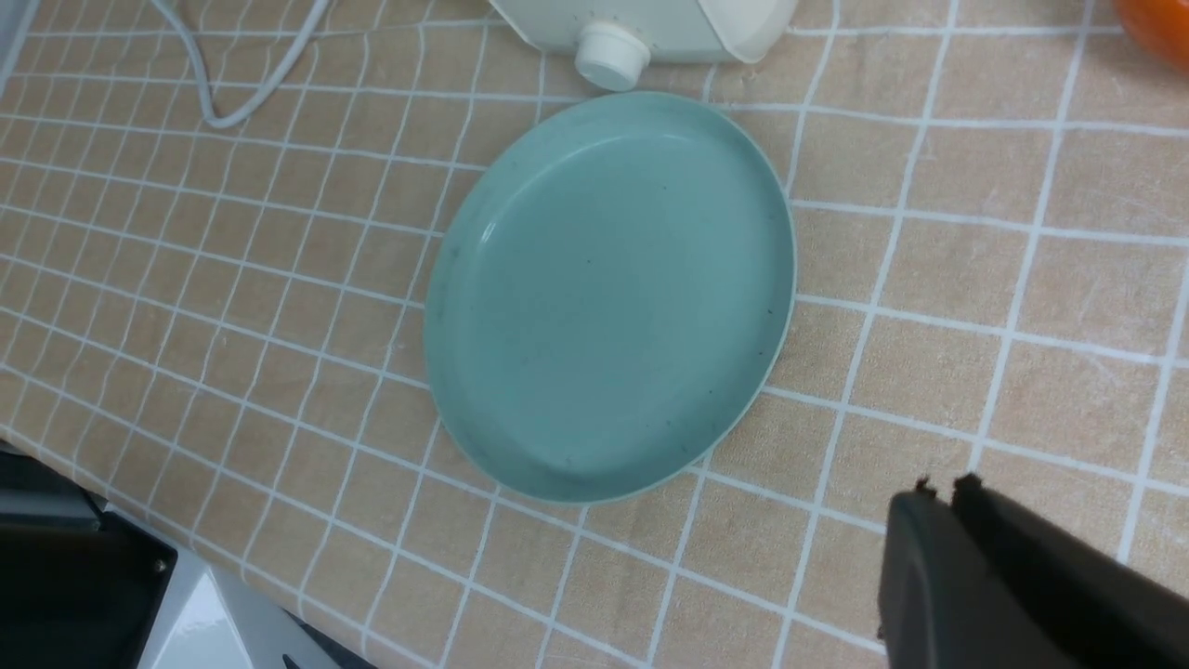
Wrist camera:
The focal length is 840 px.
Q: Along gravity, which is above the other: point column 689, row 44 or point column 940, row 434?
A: point column 689, row 44
